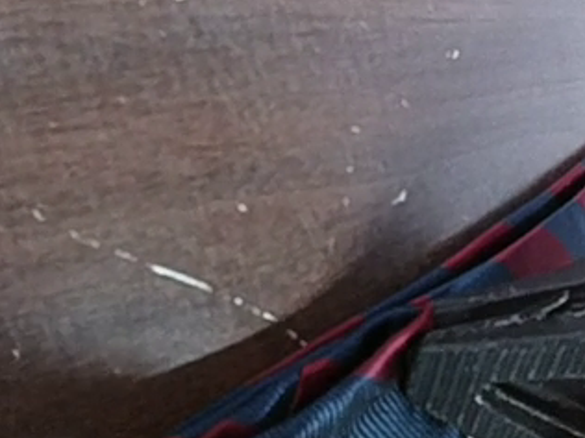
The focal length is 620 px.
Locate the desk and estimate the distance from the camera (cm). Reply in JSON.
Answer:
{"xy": [156, 0], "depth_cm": 10.5}

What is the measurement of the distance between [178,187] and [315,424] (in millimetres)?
49

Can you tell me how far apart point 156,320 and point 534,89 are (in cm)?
15.0

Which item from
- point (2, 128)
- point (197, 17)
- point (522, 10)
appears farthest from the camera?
point (522, 10)

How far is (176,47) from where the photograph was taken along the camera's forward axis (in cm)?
10.7

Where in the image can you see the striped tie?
(323,422)

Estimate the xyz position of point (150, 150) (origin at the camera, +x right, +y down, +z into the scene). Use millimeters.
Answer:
(-24, -12, 104)

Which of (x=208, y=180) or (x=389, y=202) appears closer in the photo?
(x=208, y=180)

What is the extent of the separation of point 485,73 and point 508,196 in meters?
0.038

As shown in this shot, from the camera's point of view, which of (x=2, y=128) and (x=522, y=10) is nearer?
(x=2, y=128)

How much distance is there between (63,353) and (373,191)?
7.7cm

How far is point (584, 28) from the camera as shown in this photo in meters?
0.228

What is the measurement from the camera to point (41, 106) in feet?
0.300

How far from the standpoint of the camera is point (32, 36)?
0.090 metres

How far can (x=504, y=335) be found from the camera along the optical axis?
4.42 inches

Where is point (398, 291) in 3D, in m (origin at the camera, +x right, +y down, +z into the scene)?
(0.025, 0.017, 0.142)

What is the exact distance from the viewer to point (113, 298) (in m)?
0.099

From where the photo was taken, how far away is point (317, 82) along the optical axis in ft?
0.425

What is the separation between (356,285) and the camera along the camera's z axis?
13.6cm
